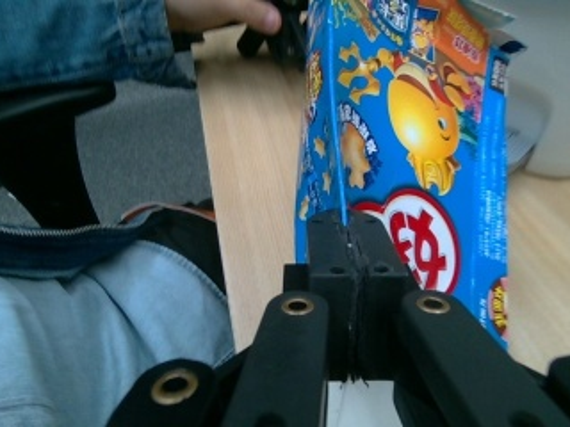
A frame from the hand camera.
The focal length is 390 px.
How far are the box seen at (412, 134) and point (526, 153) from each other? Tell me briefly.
About 162 millimetres, straight-line.
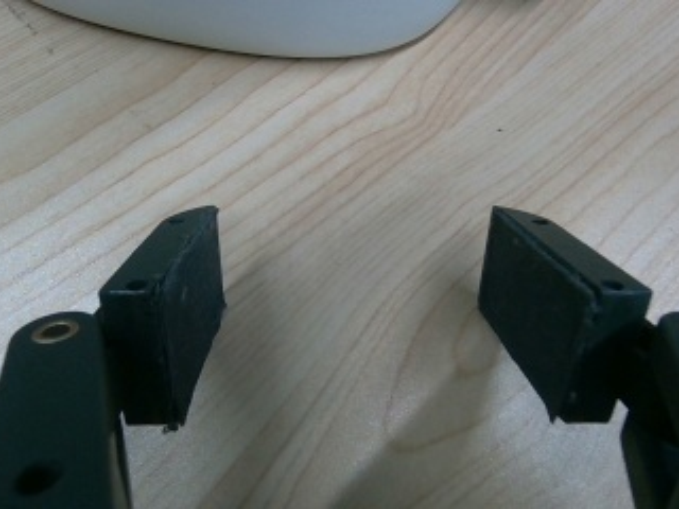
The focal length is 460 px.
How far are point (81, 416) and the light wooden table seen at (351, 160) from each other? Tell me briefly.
About 92 millimetres, straight-line.
